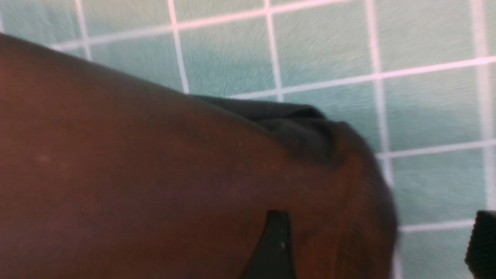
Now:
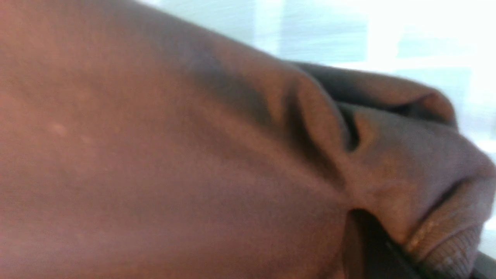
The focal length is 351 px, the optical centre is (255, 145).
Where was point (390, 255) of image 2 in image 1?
on the gripper
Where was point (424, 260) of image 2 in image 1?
on the gripper
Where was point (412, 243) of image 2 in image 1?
on the gripper
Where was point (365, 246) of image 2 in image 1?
on the gripper
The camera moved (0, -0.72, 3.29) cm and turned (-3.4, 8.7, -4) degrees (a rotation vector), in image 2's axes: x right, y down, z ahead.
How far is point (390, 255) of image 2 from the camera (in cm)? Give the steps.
Same point in image 1: it moves with the camera, so can't triangulate
Estimated depth ~ 8.5 cm
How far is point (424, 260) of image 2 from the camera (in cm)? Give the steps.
Same point in image 1: it moves with the camera, so can't triangulate
Estimated depth ~ 8.4 cm
